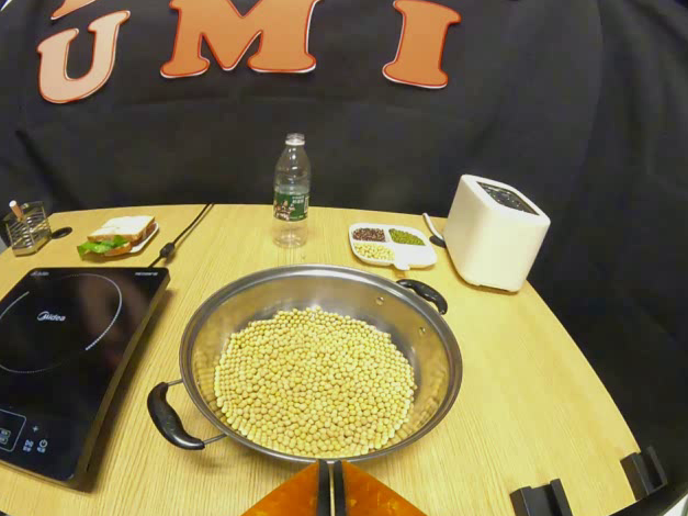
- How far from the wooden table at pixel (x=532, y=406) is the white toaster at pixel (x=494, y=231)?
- about 11.5 inches
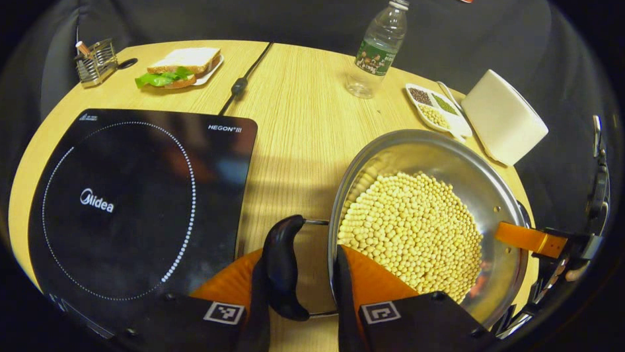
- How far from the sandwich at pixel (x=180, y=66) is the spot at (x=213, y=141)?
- about 7.1 inches
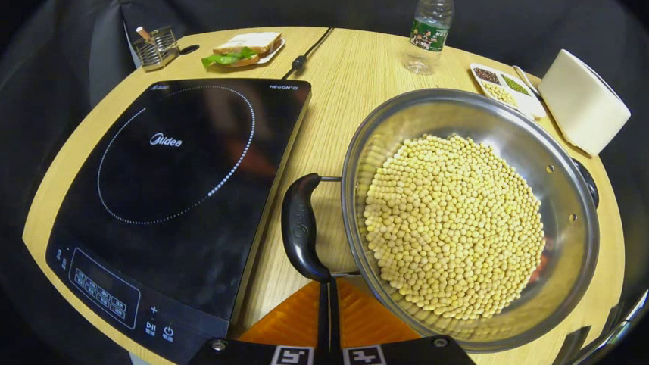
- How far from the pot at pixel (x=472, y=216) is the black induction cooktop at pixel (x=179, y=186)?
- about 10.6 inches
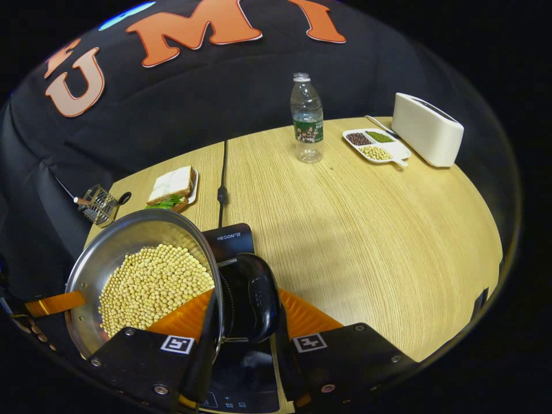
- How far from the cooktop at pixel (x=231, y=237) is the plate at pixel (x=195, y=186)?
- about 6.7 inches
